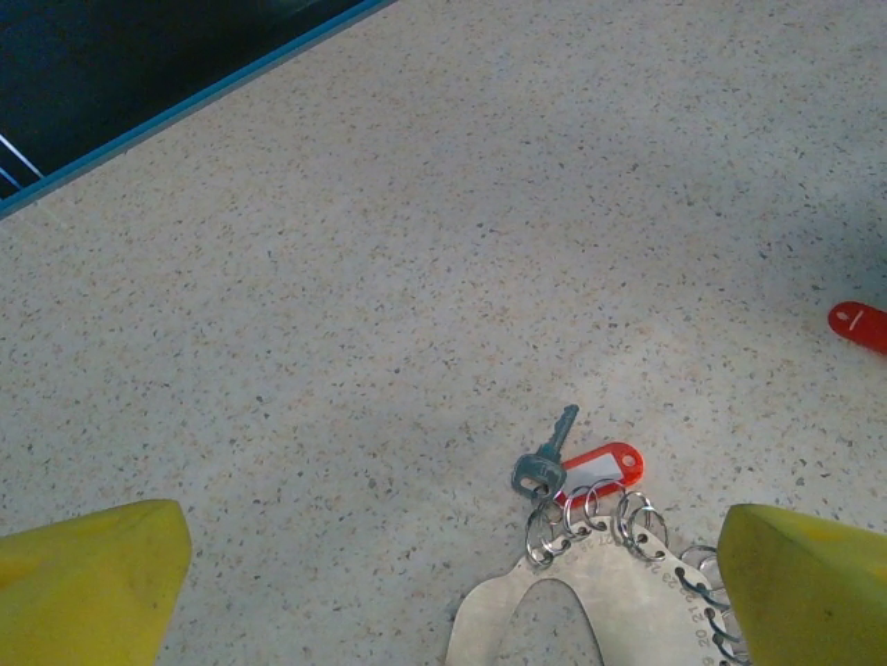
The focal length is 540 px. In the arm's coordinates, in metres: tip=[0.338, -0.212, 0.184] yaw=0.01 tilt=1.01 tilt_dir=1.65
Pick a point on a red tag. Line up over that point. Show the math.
Red tag: at (857, 322)
Going straight down, the gripper lands at: (494, 605)
Gap right in the image ≈ 0.194 m
Gap up in the image ≈ 0.130 m
Image right, in the arm's axes = (cos(yaw), sin(yaw)) = (cos(0.01), sin(0.01)) = (1.000, 0.010)
Image up, in the arm's axes = (-sin(yaw), cos(yaw)) = (-0.010, 1.000)
Move = gap right × image right + gap up × image up = 0.194 × (1.000, 0.010) + 0.130 × (-0.010, 1.000) = (0.193, 0.132) m
Target = tip + move = (0.338, -0.212) + (0.193, 0.132) = (0.531, -0.080) m
Distance to move = √(0.193² + 0.132²) = 0.234 m
Lined up already (within 0.02 m)? 0.234 ≥ 0.02, so no
